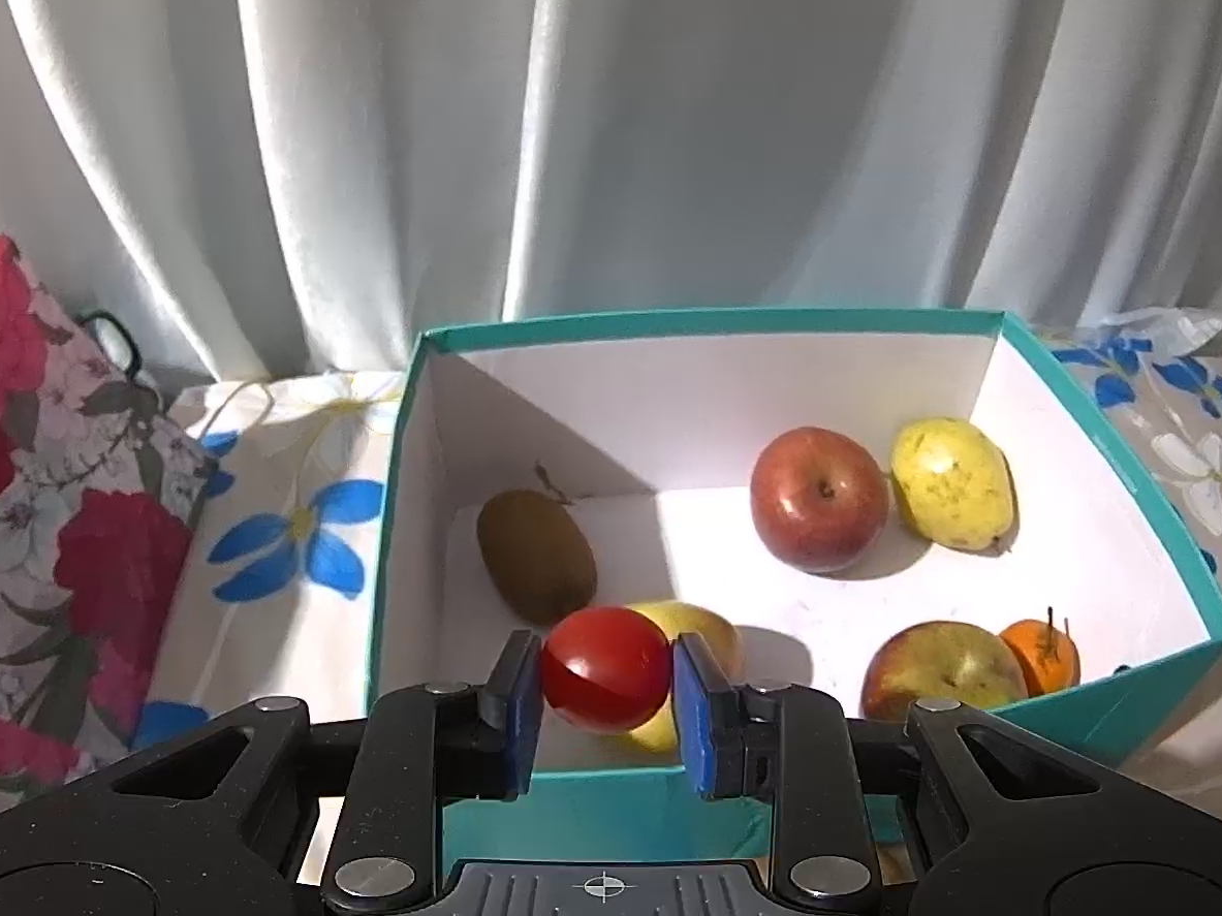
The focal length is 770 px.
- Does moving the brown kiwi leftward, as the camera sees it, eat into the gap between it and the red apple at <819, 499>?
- No
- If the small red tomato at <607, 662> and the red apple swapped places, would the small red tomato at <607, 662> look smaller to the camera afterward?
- Yes
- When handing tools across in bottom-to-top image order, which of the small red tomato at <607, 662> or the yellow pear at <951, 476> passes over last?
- The yellow pear
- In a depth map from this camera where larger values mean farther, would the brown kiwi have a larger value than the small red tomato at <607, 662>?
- Yes
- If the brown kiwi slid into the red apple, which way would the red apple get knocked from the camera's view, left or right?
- Right
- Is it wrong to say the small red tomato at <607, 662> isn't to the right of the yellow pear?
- No
